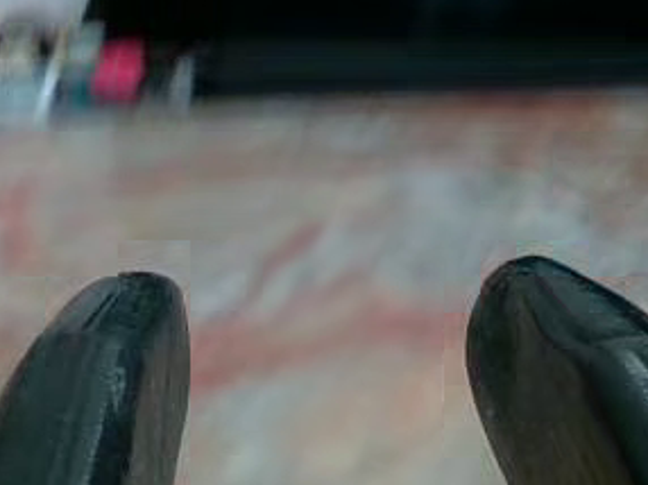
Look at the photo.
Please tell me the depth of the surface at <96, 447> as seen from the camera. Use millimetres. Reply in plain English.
The estimated depth of the surface at <96, 447> from the camera is 65 millimetres.
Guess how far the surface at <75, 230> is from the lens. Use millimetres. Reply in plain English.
The surface at <75, 230> lies at roughly 590 millimetres from the camera.
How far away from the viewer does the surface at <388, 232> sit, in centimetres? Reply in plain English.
The camera sees the surface at <388, 232> at a depth of 59 centimetres.
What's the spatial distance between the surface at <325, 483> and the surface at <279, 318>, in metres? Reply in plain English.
The estimated distance from the surface at <279, 318> to the surface at <325, 483> is 0.14 metres.
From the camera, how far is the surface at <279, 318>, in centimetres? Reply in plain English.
From the viewpoint of this photo, the surface at <279, 318> is 49 centimetres away.
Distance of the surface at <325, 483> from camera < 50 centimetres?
yes
